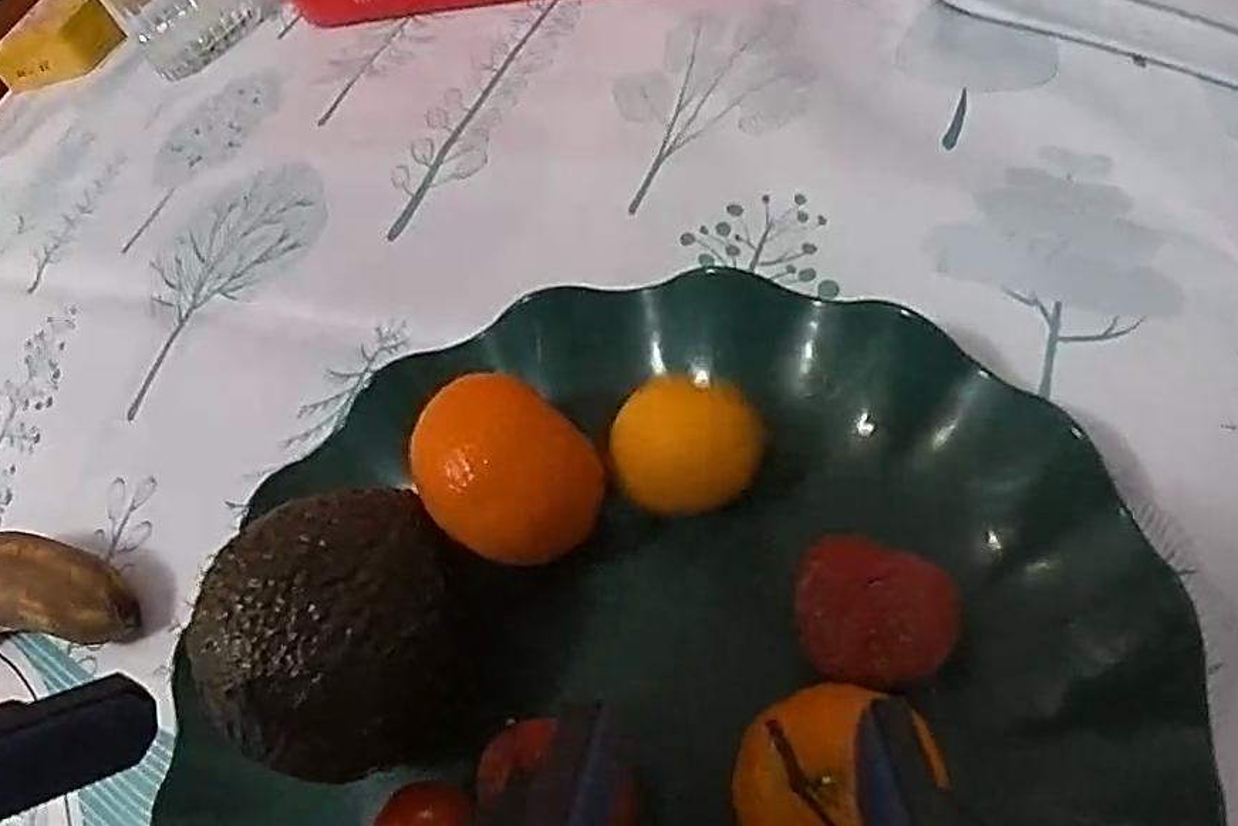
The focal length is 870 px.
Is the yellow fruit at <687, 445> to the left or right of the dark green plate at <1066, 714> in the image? left
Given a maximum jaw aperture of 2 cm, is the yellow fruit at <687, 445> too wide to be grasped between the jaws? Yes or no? Yes
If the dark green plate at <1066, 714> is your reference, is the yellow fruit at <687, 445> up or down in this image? up
